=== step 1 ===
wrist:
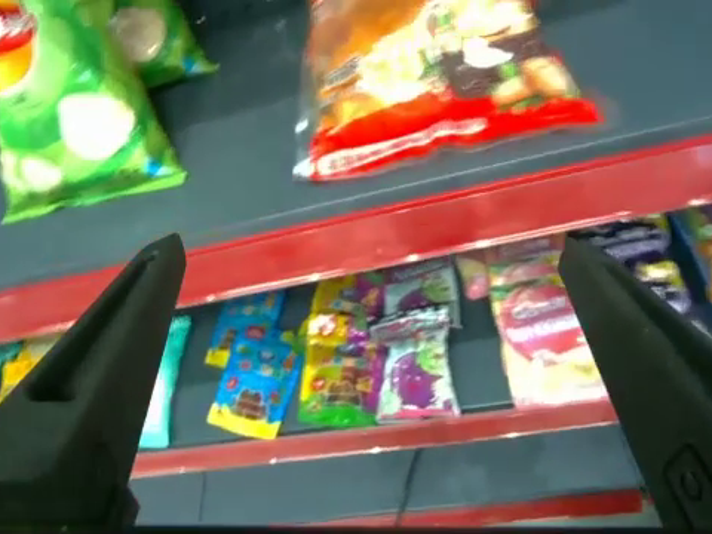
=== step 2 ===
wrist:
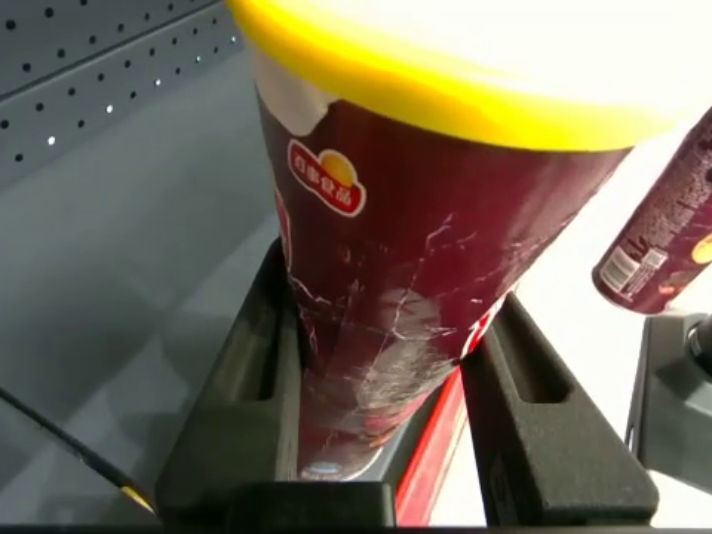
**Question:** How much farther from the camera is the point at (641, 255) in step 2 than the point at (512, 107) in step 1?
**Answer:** 12.9 cm

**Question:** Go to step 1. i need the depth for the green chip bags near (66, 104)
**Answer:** 33.7 cm

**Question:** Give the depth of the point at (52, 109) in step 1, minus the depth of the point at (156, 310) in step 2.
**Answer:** 7.2 cm

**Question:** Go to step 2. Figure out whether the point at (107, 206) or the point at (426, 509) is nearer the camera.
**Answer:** the point at (426, 509)

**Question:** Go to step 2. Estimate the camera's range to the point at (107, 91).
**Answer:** 35.6 cm

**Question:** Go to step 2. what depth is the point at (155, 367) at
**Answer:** 24.1 cm

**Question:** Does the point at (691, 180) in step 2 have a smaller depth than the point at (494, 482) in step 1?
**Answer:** yes

